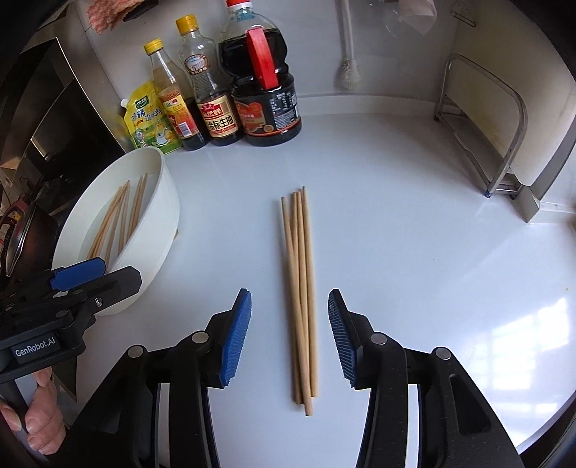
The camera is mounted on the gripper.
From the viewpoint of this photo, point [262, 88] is 25.4 centimeters away.
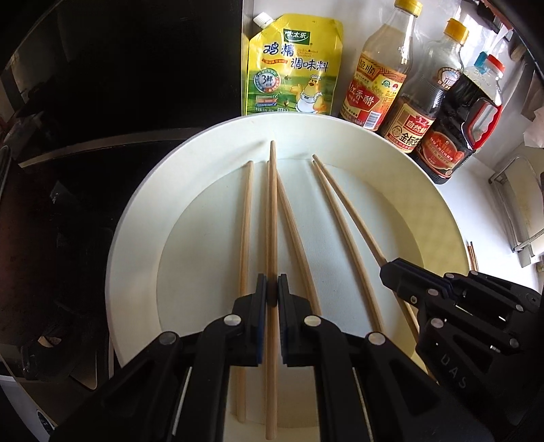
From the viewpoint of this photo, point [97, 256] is 17.3 centimeters away.
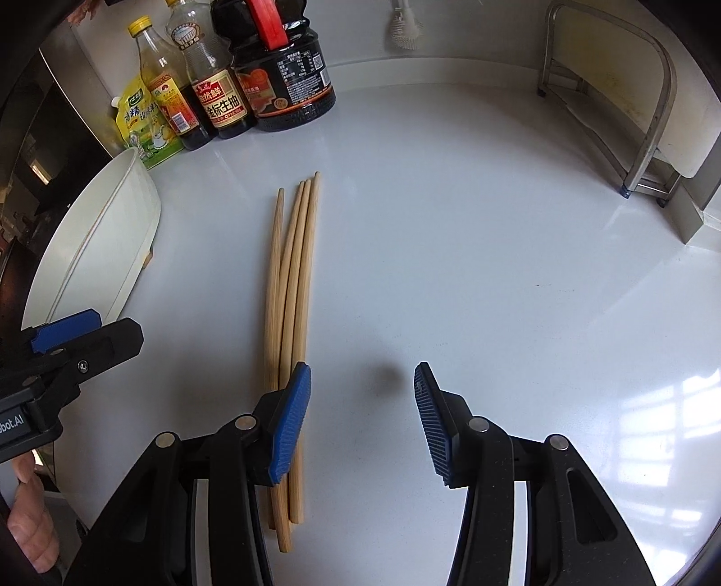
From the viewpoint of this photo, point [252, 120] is 28.1 centimeters away.
